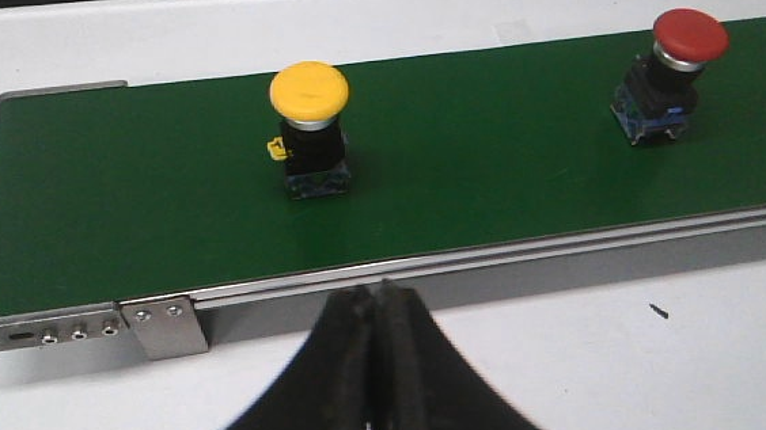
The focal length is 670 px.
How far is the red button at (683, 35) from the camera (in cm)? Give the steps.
Actual size ≈ 3.7 cm
Opposite edges: (655, 35), (727, 35)
Size in the image = 727 - 655 = 72 px
Depth = focal length · actual size / size in the image = 670 · 3.7 / 72 = 34.4 cm
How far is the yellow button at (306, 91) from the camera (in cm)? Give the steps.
Actual size ≈ 3.8 cm
Opposite edges: (269, 91), (348, 91)
Size in the image = 348 - 269 = 79 px
Depth = focal length · actual size / size in the image = 670 · 3.8 / 79 = 32.2 cm
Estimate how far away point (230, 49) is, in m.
0.543
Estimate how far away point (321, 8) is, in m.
0.578
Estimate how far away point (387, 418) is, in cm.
9.7
